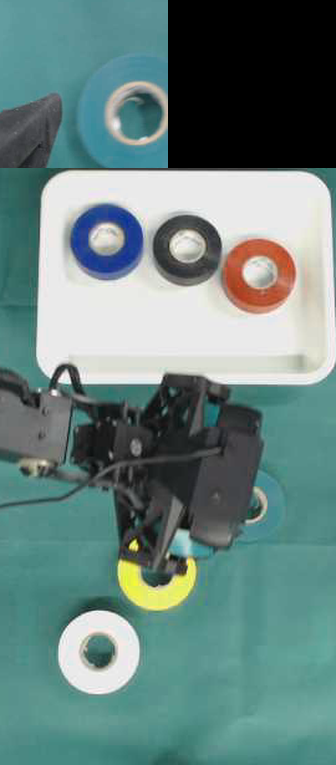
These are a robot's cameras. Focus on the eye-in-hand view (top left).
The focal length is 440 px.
- How far away from the viewer does the teal tape roll @ (137,113) sit? Reply in plain English.
- The distance between the lens and the teal tape roll @ (137,113) is 27.2 centimetres.
- Depth reading at pixel (132,134)? Reply in plain English.
- Pixel (132,134) appears at a camera distance of 27.0 centimetres.
- What distance is pixel (96,105) from the camera at? Reply in plain English.
- Seen from the camera, pixel (96,105) lies at a depth of 26.0 centimetres.
- From this vantage point, how far off is pixel (95,29)? Reply in plain English.
- The depth of pixel (95,29) is 28.9 centimetres.
- Where along the depth axis is pixel (87,11), counting from the camera? Reply in plain English.
- The distance between the camera and pixel (87,11) comes out to 29.3 centimetres.
- Find the real distance, not the image one, between pixel (96,105) and the teal tape roll @ (137,113). Reply in plain English.
- Pixel (96,105) and the teal tape roll @ (137,113) are 2.9 centimetres apart.
- What is the true 3D distance from pixel (95,29) to pixel (132,134)? Reply in plain English.
- In the real scene, pixel (95,29) and pixel (132,134) are separated by 7.4 centimetres, point to point.
